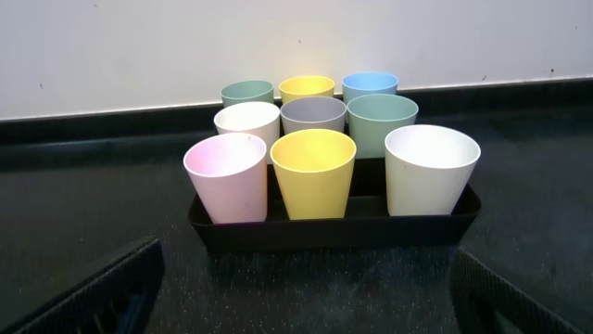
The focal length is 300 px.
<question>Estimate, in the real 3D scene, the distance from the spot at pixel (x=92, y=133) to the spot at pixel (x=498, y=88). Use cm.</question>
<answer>Roughly 75.9 cm</answer>
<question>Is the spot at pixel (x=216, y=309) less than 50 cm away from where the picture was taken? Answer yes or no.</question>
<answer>Yes</answer>
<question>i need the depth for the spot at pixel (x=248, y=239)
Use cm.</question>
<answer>Roughly 29.5 cm</answer>
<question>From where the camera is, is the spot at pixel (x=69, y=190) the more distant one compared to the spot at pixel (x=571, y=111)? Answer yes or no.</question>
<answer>No</answer>
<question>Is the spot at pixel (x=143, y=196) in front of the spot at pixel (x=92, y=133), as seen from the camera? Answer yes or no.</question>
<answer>Yes</answer>
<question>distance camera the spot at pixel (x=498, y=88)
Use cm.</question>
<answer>Roughly 53.7 cm</answer>
